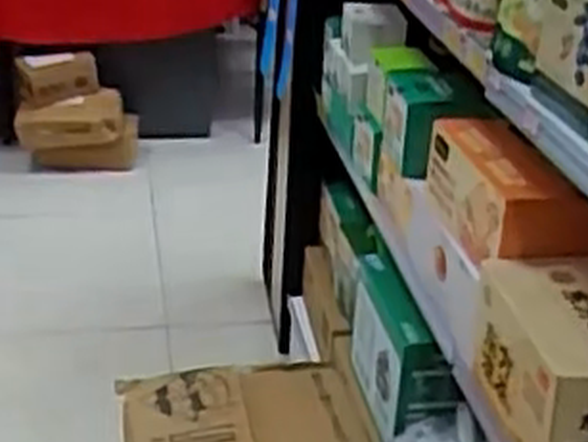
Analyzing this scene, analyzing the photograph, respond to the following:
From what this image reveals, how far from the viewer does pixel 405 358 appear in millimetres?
1602

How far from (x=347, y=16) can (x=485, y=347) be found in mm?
939

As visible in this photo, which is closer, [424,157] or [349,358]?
[424,157]

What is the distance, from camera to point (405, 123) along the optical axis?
1.53 metres

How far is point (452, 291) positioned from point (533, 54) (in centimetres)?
36.3

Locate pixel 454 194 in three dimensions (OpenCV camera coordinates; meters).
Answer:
(0.198, -0.033, 1.324)

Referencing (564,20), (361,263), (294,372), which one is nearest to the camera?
(564,20)

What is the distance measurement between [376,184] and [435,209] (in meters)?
0.28

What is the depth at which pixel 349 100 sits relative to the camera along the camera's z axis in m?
1.81

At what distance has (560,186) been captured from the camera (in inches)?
47.31

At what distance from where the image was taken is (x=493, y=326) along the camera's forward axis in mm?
1148

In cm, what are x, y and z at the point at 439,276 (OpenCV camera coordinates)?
(18.8, 7.2, 138.9)

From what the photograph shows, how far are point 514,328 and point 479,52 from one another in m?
0.32

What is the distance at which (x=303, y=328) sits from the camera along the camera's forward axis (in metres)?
2.33

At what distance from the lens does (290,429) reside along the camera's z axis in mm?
1420

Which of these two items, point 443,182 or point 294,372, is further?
point 294,372

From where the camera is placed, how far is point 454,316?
1.32 meters

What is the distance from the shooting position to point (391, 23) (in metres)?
1.82

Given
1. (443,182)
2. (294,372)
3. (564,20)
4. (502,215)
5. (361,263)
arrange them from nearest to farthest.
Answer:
(564,20) → (502,215) → (443,182) → (294,372) → (361,263)

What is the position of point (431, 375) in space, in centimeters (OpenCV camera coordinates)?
(20.2, 22.8, 158.4)

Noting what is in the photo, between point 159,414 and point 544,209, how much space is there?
58.2cm

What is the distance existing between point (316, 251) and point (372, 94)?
695 mm

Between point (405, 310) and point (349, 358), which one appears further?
point (349, 358)
